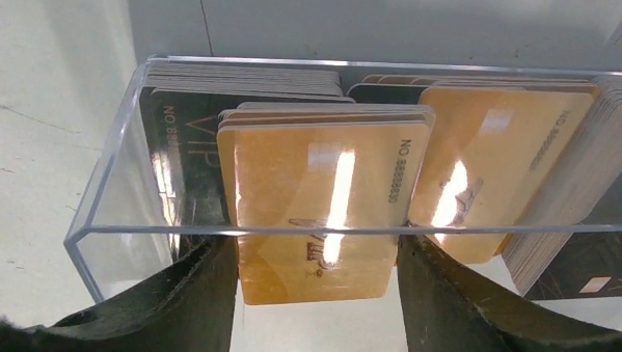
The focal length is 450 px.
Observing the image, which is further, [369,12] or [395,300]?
[395,300]

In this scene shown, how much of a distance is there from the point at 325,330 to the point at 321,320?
14 mm

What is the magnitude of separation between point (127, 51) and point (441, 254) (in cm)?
10.1

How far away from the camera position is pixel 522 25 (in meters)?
0.127

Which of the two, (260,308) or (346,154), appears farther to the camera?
(260,308)

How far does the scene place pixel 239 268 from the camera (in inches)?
5.86

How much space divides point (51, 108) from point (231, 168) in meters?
0.062

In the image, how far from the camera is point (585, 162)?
13.9 cm

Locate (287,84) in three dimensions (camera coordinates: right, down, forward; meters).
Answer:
(-0.006, -0.025, 0.122)

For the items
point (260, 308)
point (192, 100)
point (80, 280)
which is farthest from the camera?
point (260, 308)

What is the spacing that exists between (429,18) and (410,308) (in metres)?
0.081

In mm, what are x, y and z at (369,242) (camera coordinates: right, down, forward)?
(19, 22, 146)

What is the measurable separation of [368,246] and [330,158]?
43mm

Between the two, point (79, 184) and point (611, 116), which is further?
point (79, 184)

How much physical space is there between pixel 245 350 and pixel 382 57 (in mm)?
201

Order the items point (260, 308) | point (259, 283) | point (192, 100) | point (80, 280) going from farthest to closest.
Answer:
point (260, 308) > point (80, 280) > point (259, 283) > point (192, 100)

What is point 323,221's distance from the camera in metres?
0.132

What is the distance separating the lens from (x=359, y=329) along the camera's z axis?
25.7 centimetres

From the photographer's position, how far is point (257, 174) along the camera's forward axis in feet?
0.390

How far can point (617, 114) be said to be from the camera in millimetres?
127

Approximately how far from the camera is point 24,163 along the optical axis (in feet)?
0.491

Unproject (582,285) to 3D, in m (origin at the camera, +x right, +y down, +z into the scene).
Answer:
(0.107, 0.043, 0.173)

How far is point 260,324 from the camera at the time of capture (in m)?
0.243
